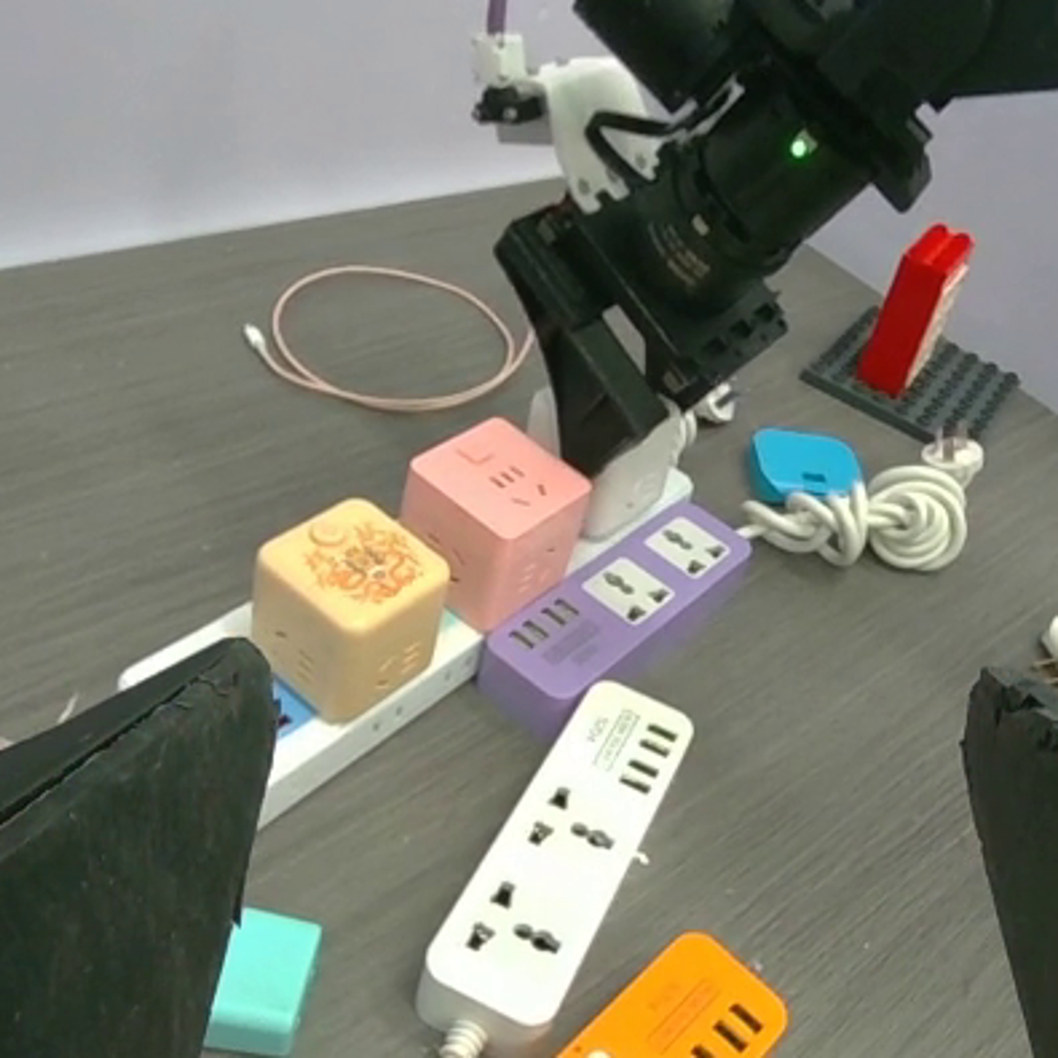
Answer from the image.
What is the camera-frame offset (left/right, up/down, forward/back) of the white power strip seen at [512, 944] relative to the pink cube socket seen at [496, 496]? [inches]
right by 0.6 inches / down by 6.2 inches / back by 3.4 inches
Does the white power strip measure narrower than 1 inch? True or false?
false
